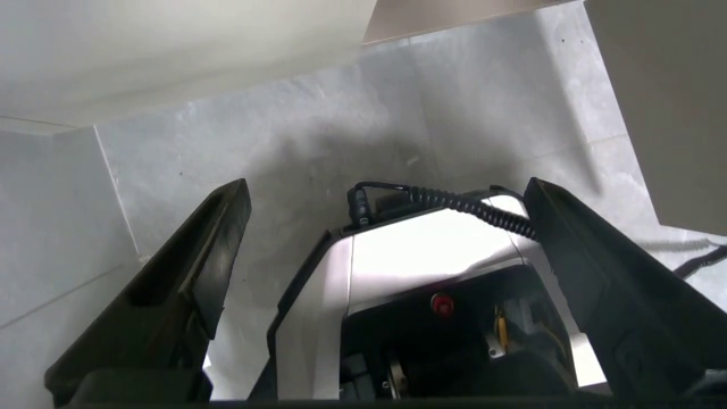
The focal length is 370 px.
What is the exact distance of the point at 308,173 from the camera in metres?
0.676

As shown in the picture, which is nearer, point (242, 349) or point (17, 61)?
point (17, 61)

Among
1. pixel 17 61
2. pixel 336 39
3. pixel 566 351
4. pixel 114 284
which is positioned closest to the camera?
pixel 17 61

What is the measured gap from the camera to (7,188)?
0.435m

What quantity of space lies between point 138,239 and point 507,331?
0.624 metres

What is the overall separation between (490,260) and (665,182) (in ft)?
1.174

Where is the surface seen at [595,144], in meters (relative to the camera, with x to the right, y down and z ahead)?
(0.468, -0.131, 0.738)

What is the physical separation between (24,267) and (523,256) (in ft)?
2.004

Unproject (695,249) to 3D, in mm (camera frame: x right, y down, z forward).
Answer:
(725, 85, 797)

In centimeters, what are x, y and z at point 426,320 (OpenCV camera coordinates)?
(8.1, 14.2, 47.4)

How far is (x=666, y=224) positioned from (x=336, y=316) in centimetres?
58.9

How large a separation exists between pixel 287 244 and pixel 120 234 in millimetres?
284

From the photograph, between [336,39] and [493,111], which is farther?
[493,111]

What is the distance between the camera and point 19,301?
1.368 ft

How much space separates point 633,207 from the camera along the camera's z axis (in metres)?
0.767

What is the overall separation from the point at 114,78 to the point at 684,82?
671 mm

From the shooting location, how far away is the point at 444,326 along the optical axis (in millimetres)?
478

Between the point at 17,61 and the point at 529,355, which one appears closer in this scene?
the point at 17,61

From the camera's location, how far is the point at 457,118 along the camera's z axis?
69.7 centimetres

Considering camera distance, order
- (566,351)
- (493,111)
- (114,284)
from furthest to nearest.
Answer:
(493,111), (114,284), (566,351)

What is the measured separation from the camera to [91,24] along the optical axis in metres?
0.219

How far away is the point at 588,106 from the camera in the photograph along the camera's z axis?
0.726m

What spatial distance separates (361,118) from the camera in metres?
0.676
